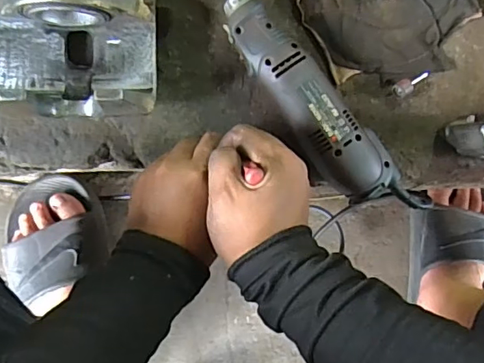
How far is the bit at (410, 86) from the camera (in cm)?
46.0
